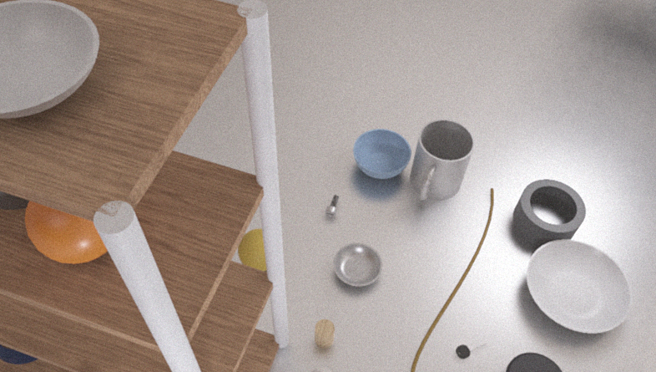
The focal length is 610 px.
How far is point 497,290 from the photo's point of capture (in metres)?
0.954

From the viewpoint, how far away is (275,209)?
59.9 cm

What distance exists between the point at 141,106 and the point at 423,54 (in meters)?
0.987

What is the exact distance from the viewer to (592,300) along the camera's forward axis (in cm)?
94.4

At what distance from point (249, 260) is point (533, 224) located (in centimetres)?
45.5

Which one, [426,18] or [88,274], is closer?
[88,274]

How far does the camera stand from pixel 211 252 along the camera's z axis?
0.524 meters

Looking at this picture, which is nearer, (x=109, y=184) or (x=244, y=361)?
(x=109, y=184)

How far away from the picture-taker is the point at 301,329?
0.907 meters

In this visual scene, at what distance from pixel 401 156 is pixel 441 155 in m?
0.072

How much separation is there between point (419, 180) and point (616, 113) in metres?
0.453

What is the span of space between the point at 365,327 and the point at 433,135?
0.350m

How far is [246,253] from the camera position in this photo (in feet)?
3.010

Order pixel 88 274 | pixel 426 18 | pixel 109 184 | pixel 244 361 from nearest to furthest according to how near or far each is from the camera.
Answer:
pixel 109 184
pixel 88 274
pixel 244 361
pixel 426 18

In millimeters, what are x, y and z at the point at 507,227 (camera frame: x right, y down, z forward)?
(301, 70, 1023)

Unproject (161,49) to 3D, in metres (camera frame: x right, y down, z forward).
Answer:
(-0.106, -0.087, 0.389)

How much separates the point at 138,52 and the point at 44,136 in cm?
8.2

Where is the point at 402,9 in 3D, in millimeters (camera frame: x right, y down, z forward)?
(166, -391, 1354)

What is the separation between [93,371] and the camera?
25.75 inches

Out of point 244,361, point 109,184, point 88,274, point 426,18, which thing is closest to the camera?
point 109,184

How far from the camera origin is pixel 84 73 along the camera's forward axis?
0.340 metres

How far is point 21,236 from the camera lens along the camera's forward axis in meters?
0.528
